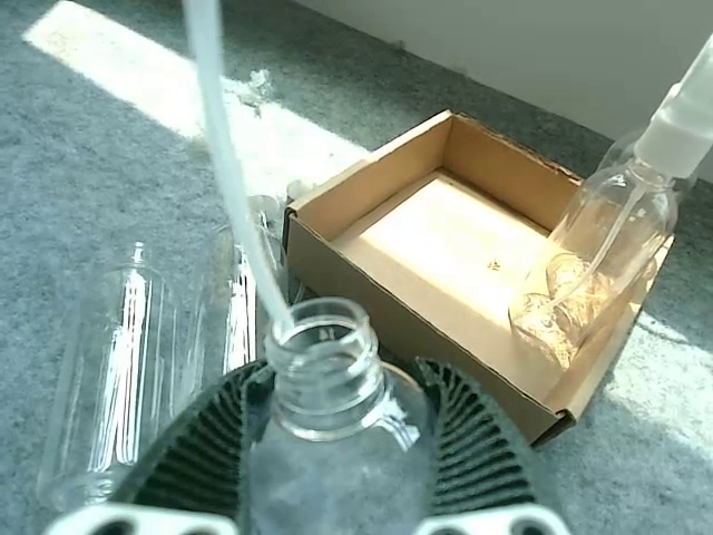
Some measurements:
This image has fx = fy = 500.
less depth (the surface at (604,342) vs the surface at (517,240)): surface at (604,342)
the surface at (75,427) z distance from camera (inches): 8
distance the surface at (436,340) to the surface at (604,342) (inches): 3
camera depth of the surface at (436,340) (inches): 8
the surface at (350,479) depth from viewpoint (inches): 4
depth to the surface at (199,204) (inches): 11
